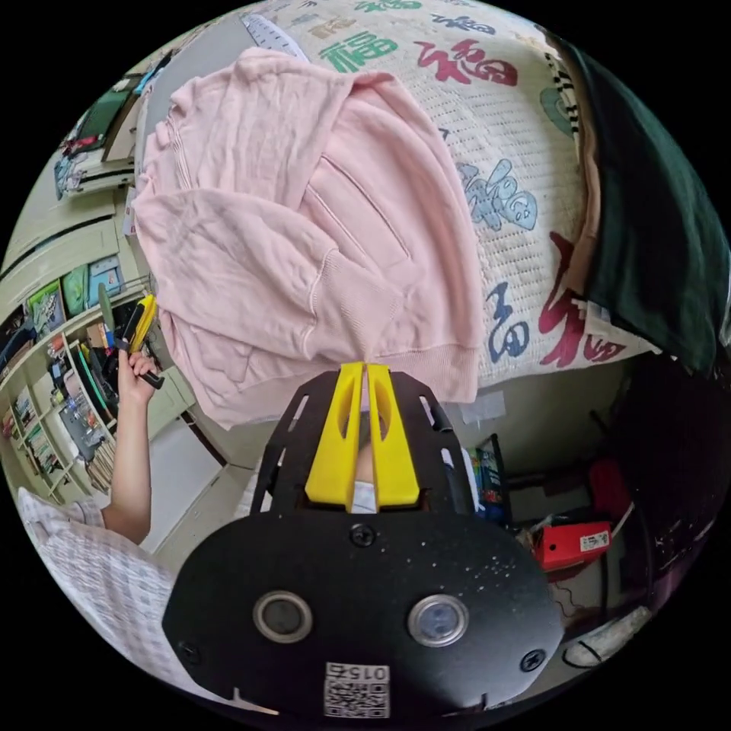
Which one is closer up, point (x=406, y=345) or point (x=461, y=319)?
[a] point (x=406, y=345)
[b] point (x=461, y=319)
b
Which one is closer up, point (x=205, y=497) or point (x=383, y=204)?
[a] point (x=383, y=204)
[b] point (x=205, y=497)
a
Which one is closer up, point (x=205, y=512) or point (x=379, y=207)?
[a] point (x=379, y=207)
[b] point (x=205, y=512)
a
Tell me the distance from the viewpoint to point (x=521, y=258).
[a] 0.132 m
[b] 0.205 m
b
Measure how far point (x=521, y=258) and point (x=205, y=497) are from each other.
[a] 1.781 m
[b] 3.758 m
[c] 7.928 m
[d] 0.844 m
b
